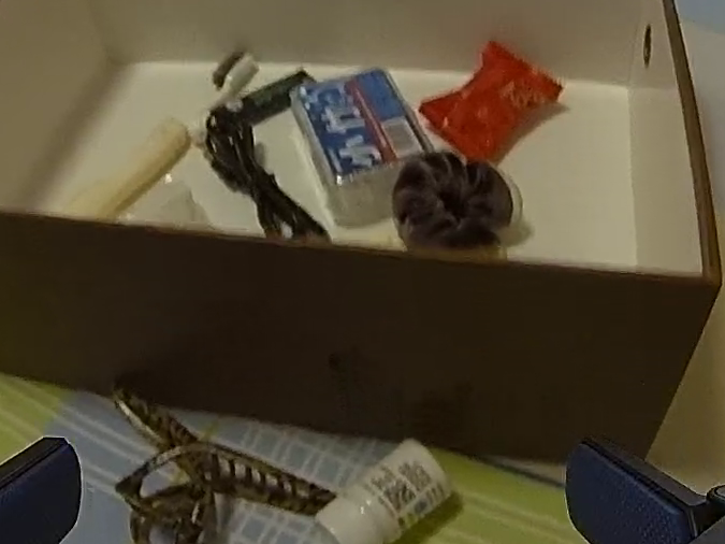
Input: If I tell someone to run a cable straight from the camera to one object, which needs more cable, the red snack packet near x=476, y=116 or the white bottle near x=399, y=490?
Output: The red snack packet
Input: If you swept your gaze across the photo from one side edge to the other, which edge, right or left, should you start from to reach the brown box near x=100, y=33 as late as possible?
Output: Right
